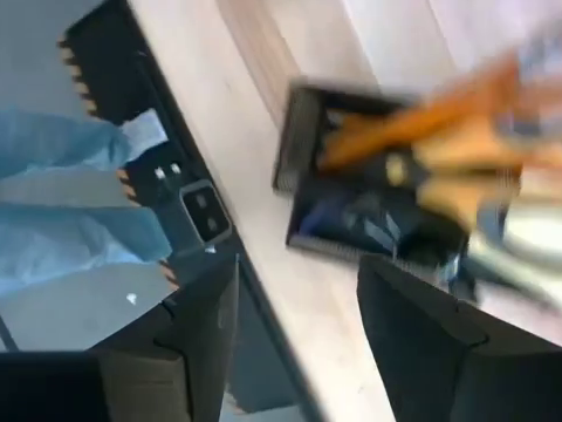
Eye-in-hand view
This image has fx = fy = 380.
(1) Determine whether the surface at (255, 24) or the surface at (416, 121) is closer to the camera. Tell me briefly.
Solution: Closer: the surface at (416, 121)
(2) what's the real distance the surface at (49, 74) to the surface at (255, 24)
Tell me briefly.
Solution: That's roughly 132.1 cm.
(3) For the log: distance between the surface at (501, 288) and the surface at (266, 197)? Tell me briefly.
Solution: Approximately 17.3 cm.
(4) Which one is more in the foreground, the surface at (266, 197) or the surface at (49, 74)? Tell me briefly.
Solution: The surface at (266, 197) is closest.
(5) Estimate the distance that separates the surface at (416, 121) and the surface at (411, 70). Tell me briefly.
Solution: The distance is about 9.9 cm.
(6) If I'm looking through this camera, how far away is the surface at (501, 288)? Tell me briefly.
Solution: 25.9 cm, roughly.
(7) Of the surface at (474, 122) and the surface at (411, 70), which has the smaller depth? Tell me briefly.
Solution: The surface at (474, 122).
